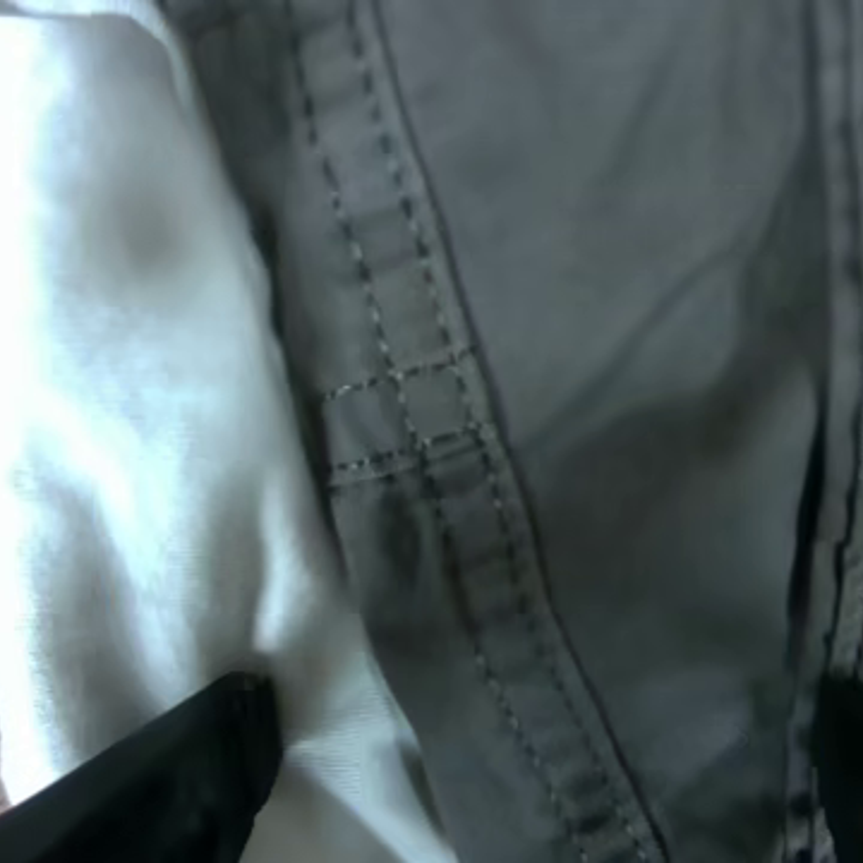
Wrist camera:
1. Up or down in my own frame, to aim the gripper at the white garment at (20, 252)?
Up
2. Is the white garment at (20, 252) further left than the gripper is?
Yes
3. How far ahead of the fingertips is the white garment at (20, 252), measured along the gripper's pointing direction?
About 0.8 inches
